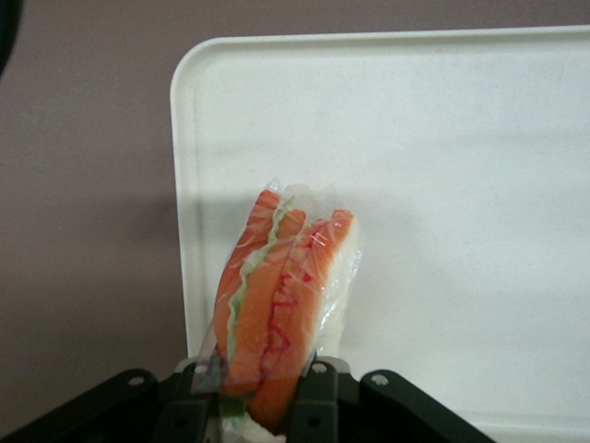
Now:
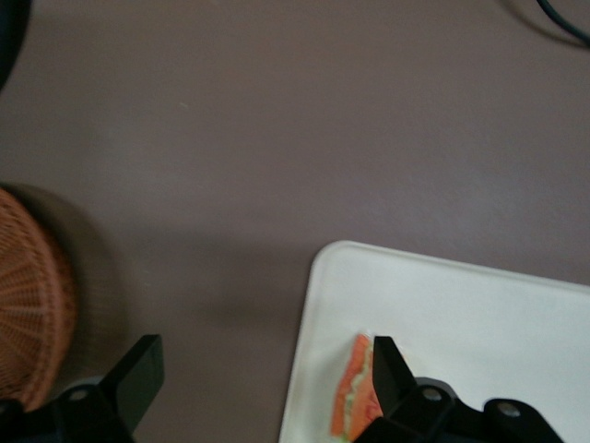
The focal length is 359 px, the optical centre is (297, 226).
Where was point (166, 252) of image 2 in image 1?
out of view
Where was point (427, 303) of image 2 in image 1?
[360, 119]
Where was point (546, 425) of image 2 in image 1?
on the gripper
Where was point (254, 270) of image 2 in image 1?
[97, 129]
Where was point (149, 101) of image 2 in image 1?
out of view
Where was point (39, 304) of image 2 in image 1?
out of view
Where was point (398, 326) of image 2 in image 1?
[323, 165]
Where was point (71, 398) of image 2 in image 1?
on the gripper
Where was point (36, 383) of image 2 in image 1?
out of view
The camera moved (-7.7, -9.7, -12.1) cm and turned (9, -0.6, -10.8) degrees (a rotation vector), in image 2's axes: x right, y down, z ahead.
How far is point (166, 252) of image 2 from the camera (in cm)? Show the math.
Match in image 1: out of view, so can't triangulate
Estimated depth ≈ 38.4 cm
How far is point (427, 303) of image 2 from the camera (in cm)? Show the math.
Match in image 1: (360, 119)
Lens distortion: small
Corrected for the turn = (360, 119) rotated by (-9, 0.6, 10.8) degrees = (375, 191)
Shift in y = 191 − 303 = -112 px
Pixels from centre = 191 − 226 = -35 px
Depth = (focal length × move down − pixels from centre × move ahead) / shift = (359 × (-9.7) − (-35) × (-12.1)) / (-112) = (-3482.3 − 423.5) / (-112) = -3905.8 / (-112) = 34.9 cm
